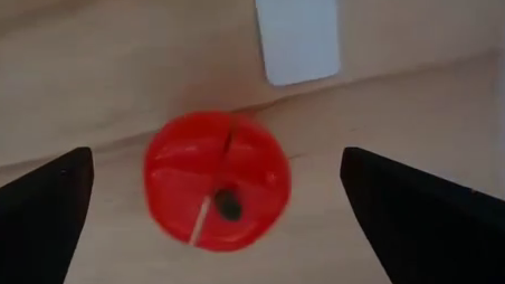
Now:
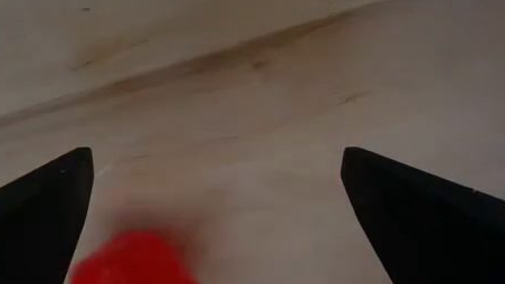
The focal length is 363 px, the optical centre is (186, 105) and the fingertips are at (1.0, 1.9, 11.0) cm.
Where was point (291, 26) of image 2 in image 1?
[246, 106]
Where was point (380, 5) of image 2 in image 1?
[306, 95]
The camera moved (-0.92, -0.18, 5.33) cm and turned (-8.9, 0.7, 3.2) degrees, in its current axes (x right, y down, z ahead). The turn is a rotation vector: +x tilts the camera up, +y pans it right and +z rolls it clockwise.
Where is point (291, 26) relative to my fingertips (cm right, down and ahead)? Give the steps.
Match in image 1: (246, 106)
Lens distortion: small
Corrected for the turn = (246, 106) rotated by (8.9, -0.7, -3.2) degrees = (241, 46)
Shift in x = 241 - 291 = -50 px
Pixels from centre = 241 - 186 = 55 px
Depth = (focal length * move right - pixels from centre * move ahead) / shift = (363 * (-0.92) - 55 * 5.33) / (-50) = (-333.96 - 293.15) / (-50) = -627.11 / (-50) = 12.5 cm
Right of the camera = (x - centre x) * depth / focal length = (291 - 186) * 12.5 / 363 = 3.6 cm
Down from the camera = (y - centre y) * depth / focal length = (26 - 105) * 12.5 / 363 = -2.7 cm
From the fingertips = (right, down, depth) - fingertips = (3.6, -2.7, 12.5) - (1.0, 1.9, 11.0) = (2.6, -4.6, 1.5) cm
Between the fingers? no
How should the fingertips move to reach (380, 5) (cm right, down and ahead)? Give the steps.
Match in image 1: (306, 95)
Lens distortion: small
Corrected for the turn = (306, 95) rotated by (8.9, -0.7, -3.2) degrees = (301, 31)
Shift in x = 301 - 380 = -79 px
Pixels from centre = 301 - 186 = 115 px
Depth = (focal length * move right - pixels from centre * move ahead) / shift = (363 * (-0.92) - 115 * 5.33) / (-79) = (-333.96 - 612.95) / (-79) = -946.91 / (-79) = 12.0 cm
Right of the camera = (x - centre x) * depth / focal length = (380 - 186) * 12.0 / 363 = 6.4 cm
Down from the camera = (y - centre y) * depth / focal length = (5 - 105) * 12.0 / 363 = -3.3 cm
From the fingertips = (right, down, depth) - fingertips = (6.4, -3.3, 12.0) - (1.0, 1.9, 11.0) = (5.4, -5.2, 1.0) cm
Between the fingers? no
